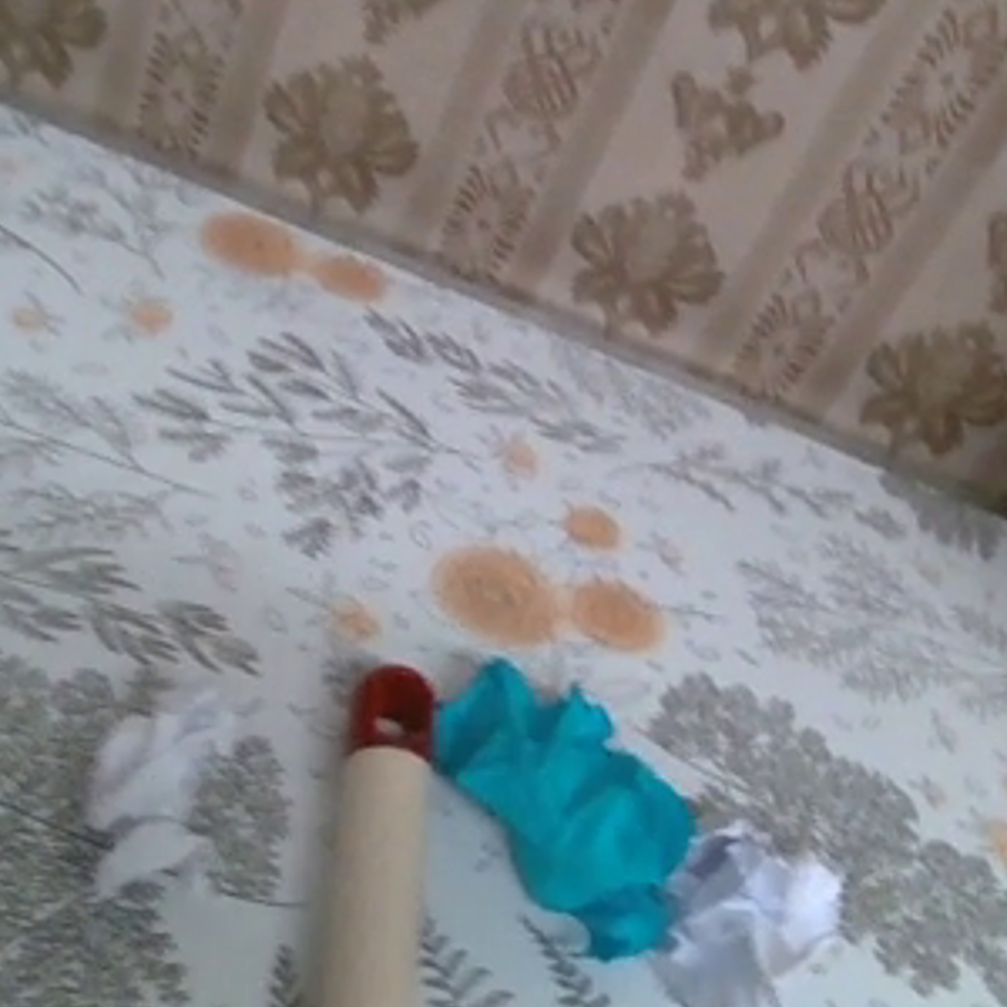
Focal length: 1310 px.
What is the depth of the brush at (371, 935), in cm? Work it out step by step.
True size ≈ 2.3 cm
Opposite edges: (317, 932), (417, 939)
Size in the image = √((417 − 317)² + (939 − 932)²) = 100 px
Distance = focal length × true size ÷ size in the image = 1310 × 2.3 ÷ 100 = 30.1 cm
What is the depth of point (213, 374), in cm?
44.7
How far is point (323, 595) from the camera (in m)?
0.391
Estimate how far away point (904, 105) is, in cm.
50.7
